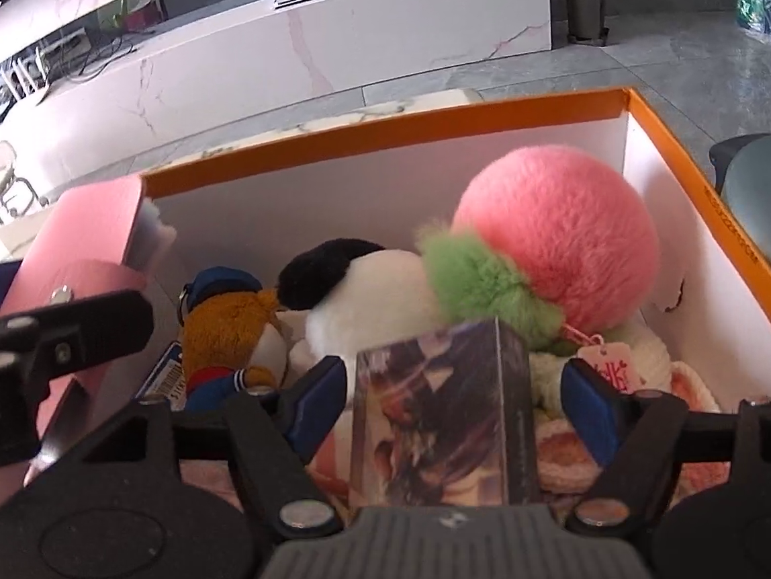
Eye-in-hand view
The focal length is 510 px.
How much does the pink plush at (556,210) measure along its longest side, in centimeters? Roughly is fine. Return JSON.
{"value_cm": 8}
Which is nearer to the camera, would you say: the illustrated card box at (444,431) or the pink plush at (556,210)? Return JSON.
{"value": "illustrated card box"}
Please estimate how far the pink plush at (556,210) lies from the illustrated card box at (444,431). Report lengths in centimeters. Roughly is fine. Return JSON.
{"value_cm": 9}
